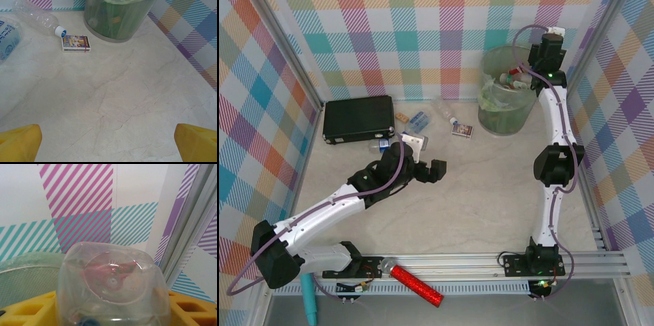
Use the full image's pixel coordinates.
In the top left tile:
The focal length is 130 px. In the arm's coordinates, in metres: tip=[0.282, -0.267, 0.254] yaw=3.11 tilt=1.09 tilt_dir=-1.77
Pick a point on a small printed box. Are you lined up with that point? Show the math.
Small printed box: pixel (76, 44)
Spot straight below the gripper: (72, 158)
Error right in the picture ≈ -0.035 m, after correcting for the viewing angle (in raw pixels, the point is right of the landing spot)
Error up in the picture ≈ 0.309 m
Picture right, in the arm's axes = (cos(yaw), sin(yaw)) = (cos(3.11), sin(3.11)) = (-1.000, 0.032)
Picture up, in the arm's axes = (-sin(yaw), cos(yaw)) = (-0.032, -1.000)
Move = error right × picture right + error up × picture up = -0.035 × (-1.000, 0.032) + 0.309 × (-0.032, -1.000) = (0.025, -0.310) m
Goal = tip + move = (0.282, -0.267) + (0.025, -0.310) = (0.307, -0.577) m
Distance to move = √(0.025² + (-0.310)²) = 0.311 m
Lined up (within 0.02 m)? 0.311 ≥ 0.02, so no
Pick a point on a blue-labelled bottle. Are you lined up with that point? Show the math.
Blue-labelled bottle: pixel (7, 37)
Spot straight below the gripper: (72, 158)
Error right in the picture ≈ -0.195 m
Error up in the picture ≈ 0.243 m
Picture right, in the arm's axes = (cos(yaw), sin(yaw)) = (cos(3.11), sin(3.11)) = (-1.000, 0.032)
Picture up, in the arm's axes = (-sin(yaw), cos(yaw)) = (-0.032, -1.000)
Move = error right × picture right + error up × picture up = -0.195 × (-1.000, 0.032) + 0.243 × (-0.032, -1.000) = (0.187, -0.249) m
Goal = tip + move = (0.282, -0.267) + (0.187, -0.249) = (0.469, -0.516) m
Distance to move = √(0.187² + (-0.249)²) = 0.311 m
Lined up (within 0.02 m)? 0.311 ≥ 0.02, so no
